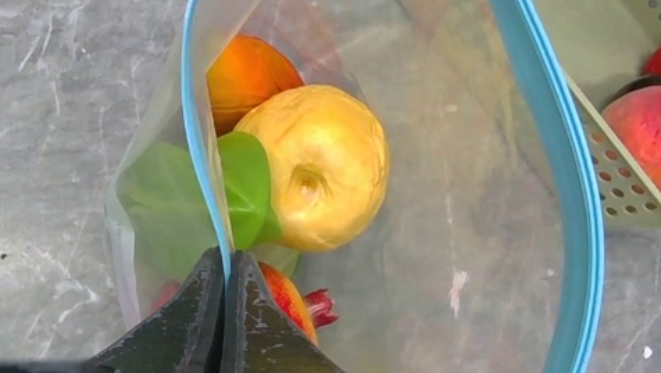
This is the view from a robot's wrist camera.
Relative to the camera, pixel 281,237 sits at a depth of two hundred thirty-six millimetres.
The depth at pixel 71,192 is three hundred thirty-two millimetres.
Between pixel 486,333 and pixel 106,221, the nearer to the camera turns out to be pixel 106,221.
The distance from the camera to pixel 482,244 comes out to four hundred forty-six millimetres.
The Euclidean distance from pixel 456,357 to pixel 486,333 measures thirty-one millimetres.
Looking at pixel 456,357 and pixel 346,104, the one further back is pixel 456,357.
Straight-line distance, pixel 482,244 to pixel 106,221: two hundred sixty-three millimetres.
